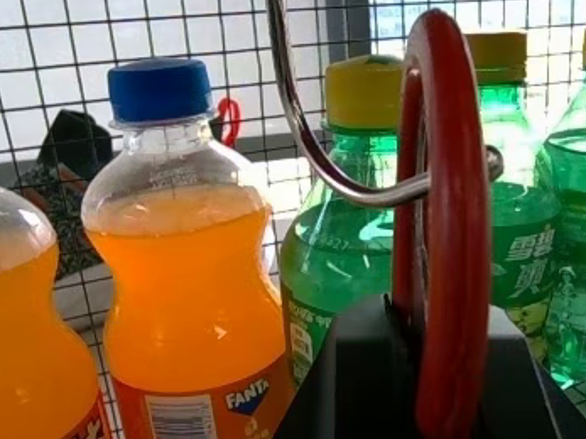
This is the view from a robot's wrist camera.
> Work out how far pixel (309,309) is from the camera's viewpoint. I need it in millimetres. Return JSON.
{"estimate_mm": 186}
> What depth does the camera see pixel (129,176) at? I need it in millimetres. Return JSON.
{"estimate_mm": 207}
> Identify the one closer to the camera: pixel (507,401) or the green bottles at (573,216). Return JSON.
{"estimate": "pixel (507,401)"}
